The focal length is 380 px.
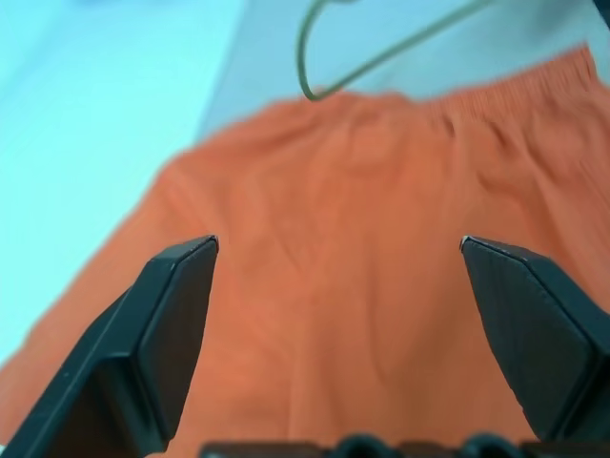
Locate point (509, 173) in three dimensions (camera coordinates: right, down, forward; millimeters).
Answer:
(135, -36, 247)

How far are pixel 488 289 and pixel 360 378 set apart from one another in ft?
0.475

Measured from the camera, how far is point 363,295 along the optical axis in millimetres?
242

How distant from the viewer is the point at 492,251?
3.64 inches

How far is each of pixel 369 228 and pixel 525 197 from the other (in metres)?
0.101

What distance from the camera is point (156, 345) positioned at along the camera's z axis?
65 mm

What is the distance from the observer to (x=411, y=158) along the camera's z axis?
0.274 metres

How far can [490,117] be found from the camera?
0.272m

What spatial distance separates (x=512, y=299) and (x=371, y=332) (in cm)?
15.6

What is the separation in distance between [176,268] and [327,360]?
173 mm

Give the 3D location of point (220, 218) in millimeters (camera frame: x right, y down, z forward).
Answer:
(-64, -7, 282)

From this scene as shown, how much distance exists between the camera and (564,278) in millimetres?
75

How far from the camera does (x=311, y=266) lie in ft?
0.849

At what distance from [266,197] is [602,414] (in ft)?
0.788

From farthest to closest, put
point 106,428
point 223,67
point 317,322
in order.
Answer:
point 223,67 > point 317,322 > point 106,428

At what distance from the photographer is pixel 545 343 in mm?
71

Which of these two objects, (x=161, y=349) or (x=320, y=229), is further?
(x=320, y=229)

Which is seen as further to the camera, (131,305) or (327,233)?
(327,233)

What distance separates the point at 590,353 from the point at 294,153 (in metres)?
0.255

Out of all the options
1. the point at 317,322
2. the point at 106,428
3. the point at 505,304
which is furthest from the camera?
the point at 317,322

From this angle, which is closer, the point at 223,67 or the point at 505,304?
the point at 505,304

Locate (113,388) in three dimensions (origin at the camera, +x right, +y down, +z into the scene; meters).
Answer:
(-0.033, 0.028, 0.063)

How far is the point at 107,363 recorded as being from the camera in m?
0.060
